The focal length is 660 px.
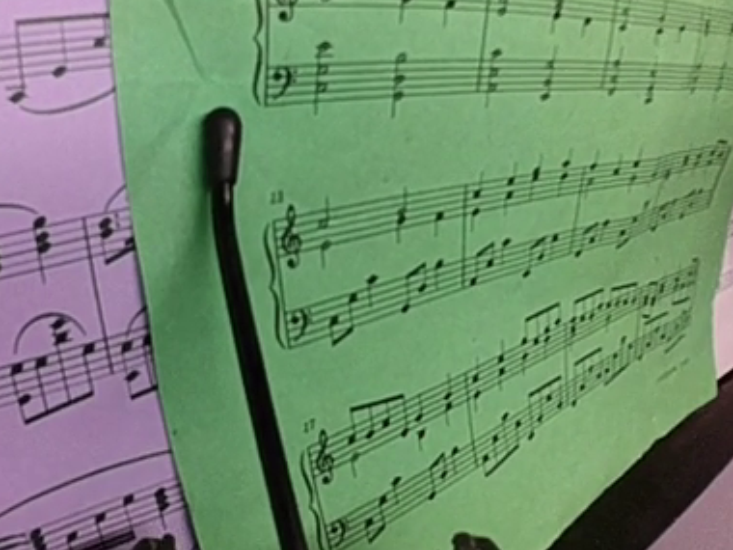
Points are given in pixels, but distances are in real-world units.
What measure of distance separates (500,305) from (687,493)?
0.344ft

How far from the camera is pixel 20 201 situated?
81 mm

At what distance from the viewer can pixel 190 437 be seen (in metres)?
0.103

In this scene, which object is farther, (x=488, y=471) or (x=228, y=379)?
(x=488, y=471)

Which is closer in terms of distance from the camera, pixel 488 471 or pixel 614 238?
pixel 488 471

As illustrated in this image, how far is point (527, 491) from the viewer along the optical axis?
16.3 centimetres

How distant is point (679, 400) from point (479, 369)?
121mm

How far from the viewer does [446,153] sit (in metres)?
0.129

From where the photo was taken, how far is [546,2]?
0.134m

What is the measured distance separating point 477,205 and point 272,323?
53mm

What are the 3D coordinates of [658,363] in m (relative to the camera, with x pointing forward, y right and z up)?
(0.211, 0.101, -0.031)

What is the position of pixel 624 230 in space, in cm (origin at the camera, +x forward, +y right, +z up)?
(17.9, 7.4, 1.2)

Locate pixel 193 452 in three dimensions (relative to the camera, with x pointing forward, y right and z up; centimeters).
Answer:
(10.3, -2.8, -3.0)

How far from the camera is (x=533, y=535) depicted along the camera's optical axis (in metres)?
0.166

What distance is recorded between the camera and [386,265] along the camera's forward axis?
0.126 m

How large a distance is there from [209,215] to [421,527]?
0.276 feet

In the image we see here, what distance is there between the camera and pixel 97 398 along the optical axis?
0.093 metres

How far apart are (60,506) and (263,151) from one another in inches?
2.59

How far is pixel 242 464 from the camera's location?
4.28 inches

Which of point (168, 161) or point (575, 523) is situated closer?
point (168, 161)

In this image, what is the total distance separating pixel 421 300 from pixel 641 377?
11.0 cm

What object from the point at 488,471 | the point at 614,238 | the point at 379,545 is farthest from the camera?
the point at 614,238

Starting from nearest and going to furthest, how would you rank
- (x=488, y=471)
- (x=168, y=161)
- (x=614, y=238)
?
(x=168, y=161) < (x=488, y=471) < (x=614, y=238)
